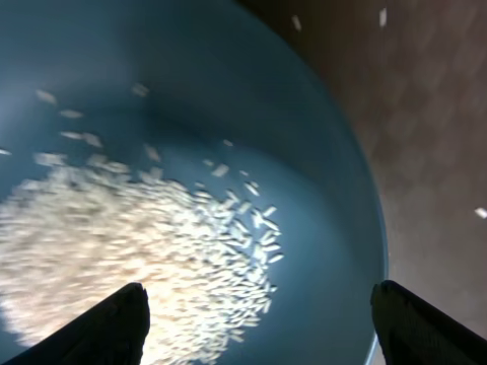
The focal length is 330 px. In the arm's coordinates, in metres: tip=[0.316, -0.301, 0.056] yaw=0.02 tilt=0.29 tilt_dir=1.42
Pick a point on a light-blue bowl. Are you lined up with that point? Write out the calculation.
Light-blue bowl: at (236, 91)
Where the gripper would land: (249, 232)
Offset right in the image ~ -0.006 m
Offset up in the image ~ 0.064 m
Image right, in the arm's axes = (cos(yaw), sin(yaw)) = (cos(0.02), sin(0.02)) = (1.000, 0.020)
Image up, in the arm's axes = (-sin(yaw), cos(yaw)) = (-0.020, 1.000)
Move = offset right * image right + offset up * image up = -0.006 * (1.000, 0.020) + 0.064 * (-0.020, 1.000) = (-0.007, 0.064) m
Goal = tip + move = (0.316, -0.301) + (-0.007, 0.064) = (0.309, -0.237) m
Distance to move = sqrt((-0.007)**2 + 0.064**2) = 0.064 m
Lined up (within 0.02 m)? 0.064 >= 0.02, so no
